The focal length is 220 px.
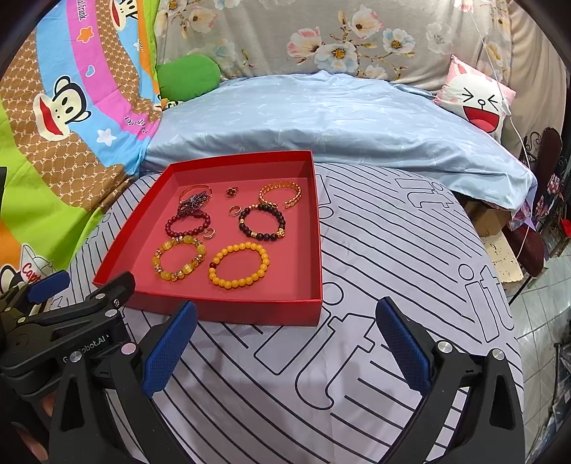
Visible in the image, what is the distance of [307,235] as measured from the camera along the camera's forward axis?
25.8cm

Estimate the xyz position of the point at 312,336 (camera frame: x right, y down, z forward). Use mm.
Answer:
(23, 84, 180)

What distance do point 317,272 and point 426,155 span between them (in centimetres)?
42.3

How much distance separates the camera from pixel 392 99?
2.106 ft

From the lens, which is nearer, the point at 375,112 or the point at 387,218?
the point at 387,218

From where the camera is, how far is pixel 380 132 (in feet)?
1.34

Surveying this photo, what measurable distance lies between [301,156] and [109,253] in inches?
11.60

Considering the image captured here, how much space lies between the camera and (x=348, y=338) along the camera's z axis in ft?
0.58

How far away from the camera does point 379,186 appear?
1.053 ft

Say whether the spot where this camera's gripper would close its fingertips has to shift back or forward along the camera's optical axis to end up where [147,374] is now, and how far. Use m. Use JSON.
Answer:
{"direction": "back", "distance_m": 0.080}

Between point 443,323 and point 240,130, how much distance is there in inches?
19.08

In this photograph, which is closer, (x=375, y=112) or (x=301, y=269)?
(x=301, y=269)

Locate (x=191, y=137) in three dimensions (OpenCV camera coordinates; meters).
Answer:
(-0.221, -0.238, 0.438)

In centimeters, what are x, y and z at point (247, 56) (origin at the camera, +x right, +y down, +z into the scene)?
(-20.4, -94.8, 83.4)

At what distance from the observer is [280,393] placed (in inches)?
5.84

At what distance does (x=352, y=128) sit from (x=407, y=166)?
0.15 meters

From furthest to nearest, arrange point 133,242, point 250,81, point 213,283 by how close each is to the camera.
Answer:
point 250,81
point 133,242
point 213,283

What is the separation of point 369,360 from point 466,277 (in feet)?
0.52

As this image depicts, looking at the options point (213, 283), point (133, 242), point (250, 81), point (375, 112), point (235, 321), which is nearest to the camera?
point (235, 321)

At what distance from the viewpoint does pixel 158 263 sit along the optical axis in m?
0.24

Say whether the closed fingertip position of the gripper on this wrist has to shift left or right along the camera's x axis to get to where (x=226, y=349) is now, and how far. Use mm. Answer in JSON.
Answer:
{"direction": "left", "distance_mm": 55}

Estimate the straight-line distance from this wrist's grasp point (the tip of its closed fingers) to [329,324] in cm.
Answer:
7.9

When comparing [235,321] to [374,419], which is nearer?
[374,419]

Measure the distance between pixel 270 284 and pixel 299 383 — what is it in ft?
0.33

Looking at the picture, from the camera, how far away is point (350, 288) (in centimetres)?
20.9

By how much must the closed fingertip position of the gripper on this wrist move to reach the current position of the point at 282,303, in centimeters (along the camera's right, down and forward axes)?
(-0.4, 0.8, 2.1)

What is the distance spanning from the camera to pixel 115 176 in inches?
14.61
